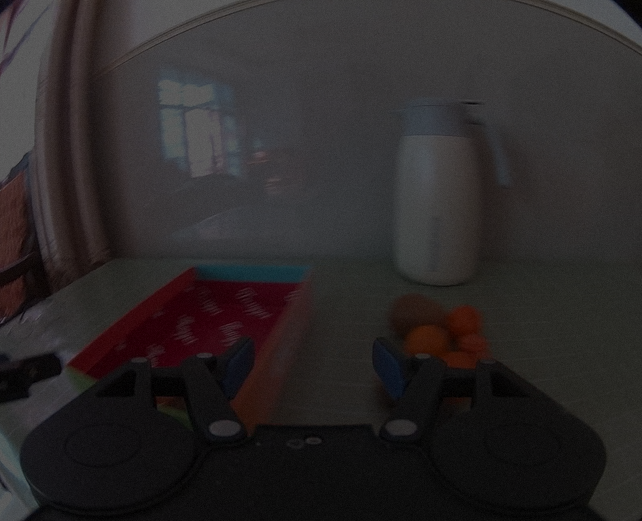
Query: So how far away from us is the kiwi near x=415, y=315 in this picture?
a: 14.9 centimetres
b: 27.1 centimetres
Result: b
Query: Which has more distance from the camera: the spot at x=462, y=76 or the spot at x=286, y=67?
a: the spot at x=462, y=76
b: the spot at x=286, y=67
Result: b
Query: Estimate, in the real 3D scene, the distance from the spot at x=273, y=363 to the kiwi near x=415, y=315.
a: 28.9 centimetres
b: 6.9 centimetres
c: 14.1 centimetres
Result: c
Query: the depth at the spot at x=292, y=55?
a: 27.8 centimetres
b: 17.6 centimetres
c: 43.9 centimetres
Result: c
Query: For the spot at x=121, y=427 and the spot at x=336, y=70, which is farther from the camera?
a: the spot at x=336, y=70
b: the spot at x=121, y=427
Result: a
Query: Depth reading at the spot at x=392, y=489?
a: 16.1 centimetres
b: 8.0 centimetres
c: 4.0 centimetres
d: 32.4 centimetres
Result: c
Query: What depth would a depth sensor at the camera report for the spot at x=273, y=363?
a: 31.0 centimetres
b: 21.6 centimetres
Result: b
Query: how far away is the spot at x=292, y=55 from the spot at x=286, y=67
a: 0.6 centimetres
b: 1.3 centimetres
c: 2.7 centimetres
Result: c
